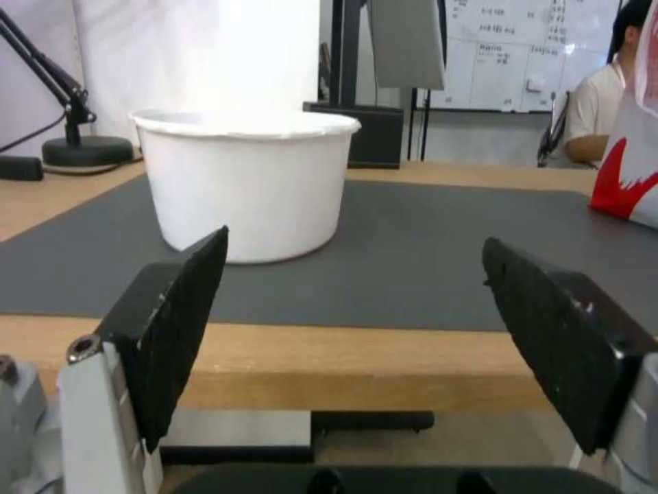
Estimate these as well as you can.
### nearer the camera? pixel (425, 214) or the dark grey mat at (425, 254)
The dark grey mat at (425, 254)

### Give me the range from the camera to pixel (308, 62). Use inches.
31.4 inches

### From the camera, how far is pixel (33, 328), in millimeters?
226 millimeters

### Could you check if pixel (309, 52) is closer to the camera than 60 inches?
Yes

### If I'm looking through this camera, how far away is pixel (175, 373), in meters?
0.096 meters

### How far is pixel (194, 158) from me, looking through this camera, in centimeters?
26.8 centimeters

